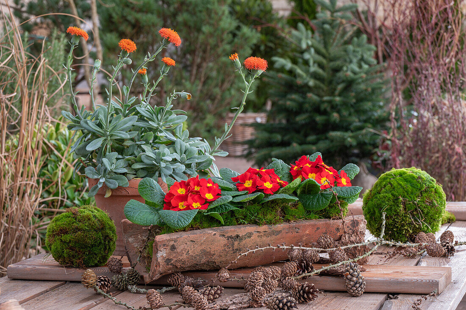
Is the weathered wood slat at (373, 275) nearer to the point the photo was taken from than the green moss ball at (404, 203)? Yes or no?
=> Yes
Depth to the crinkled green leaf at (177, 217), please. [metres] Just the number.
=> 0.955
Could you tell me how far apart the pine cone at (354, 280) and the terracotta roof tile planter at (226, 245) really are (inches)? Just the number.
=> 8.0
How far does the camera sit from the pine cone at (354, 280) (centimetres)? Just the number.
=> 94.0
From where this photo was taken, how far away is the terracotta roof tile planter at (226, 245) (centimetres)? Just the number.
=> 98.7
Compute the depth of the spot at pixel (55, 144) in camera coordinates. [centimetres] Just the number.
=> 178.1
